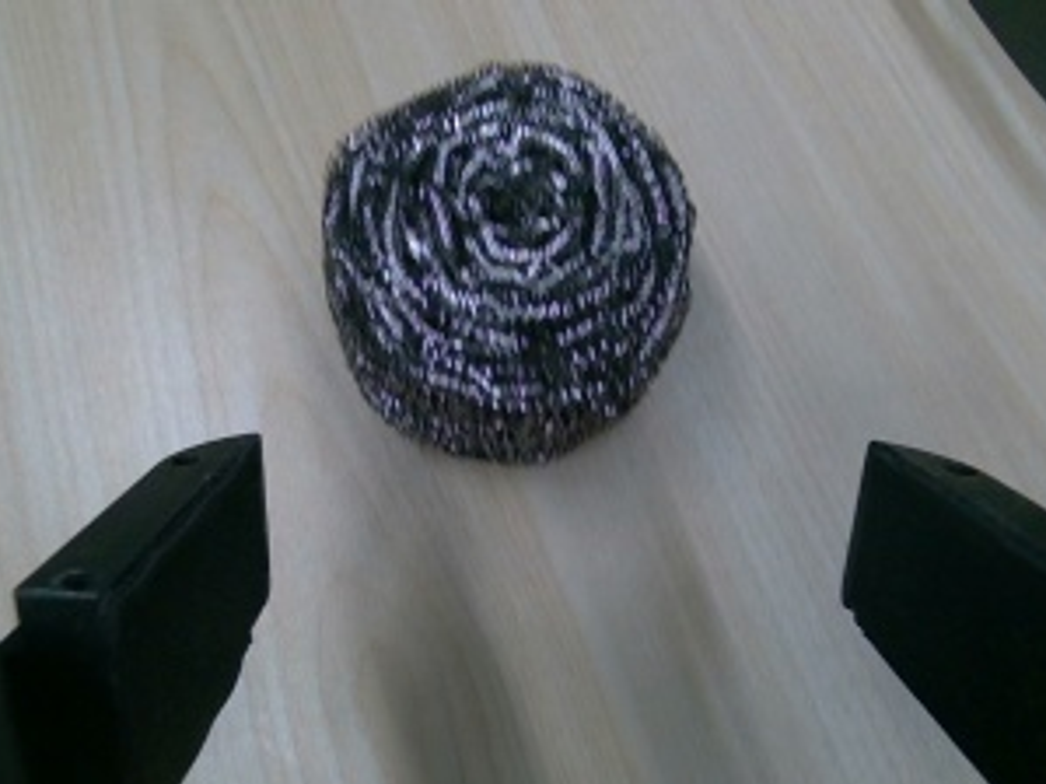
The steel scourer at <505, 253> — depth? Depth: 107mm.
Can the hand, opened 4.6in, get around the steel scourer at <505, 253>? yep
